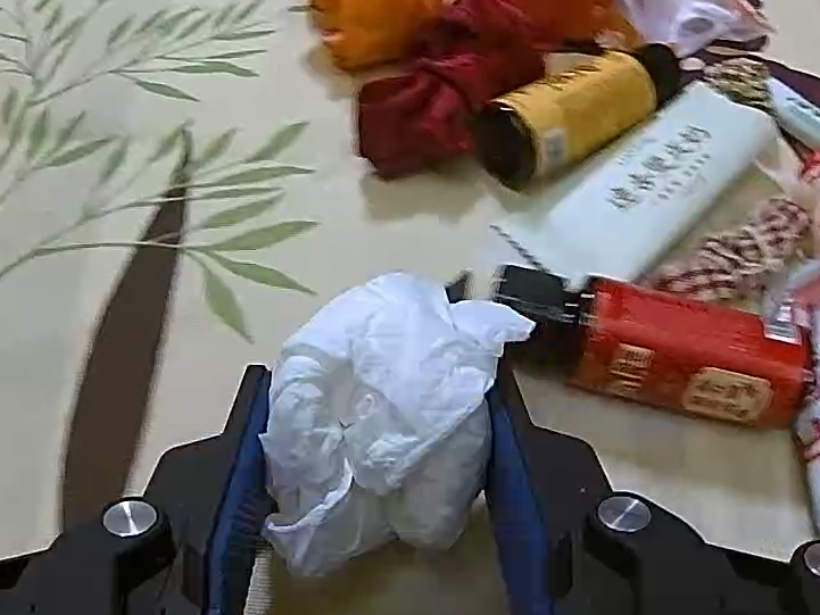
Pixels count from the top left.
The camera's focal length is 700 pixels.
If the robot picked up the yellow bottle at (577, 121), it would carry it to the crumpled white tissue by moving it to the left in the frame.
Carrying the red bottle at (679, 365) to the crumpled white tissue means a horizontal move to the left in the frame.
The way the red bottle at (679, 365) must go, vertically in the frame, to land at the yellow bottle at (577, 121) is up.
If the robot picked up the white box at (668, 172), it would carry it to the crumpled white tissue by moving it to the left in the frame.
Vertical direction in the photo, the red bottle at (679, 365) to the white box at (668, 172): up.
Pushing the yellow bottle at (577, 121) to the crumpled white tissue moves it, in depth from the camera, closer
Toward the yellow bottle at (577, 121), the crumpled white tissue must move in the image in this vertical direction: up.
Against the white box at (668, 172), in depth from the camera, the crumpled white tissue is closer.
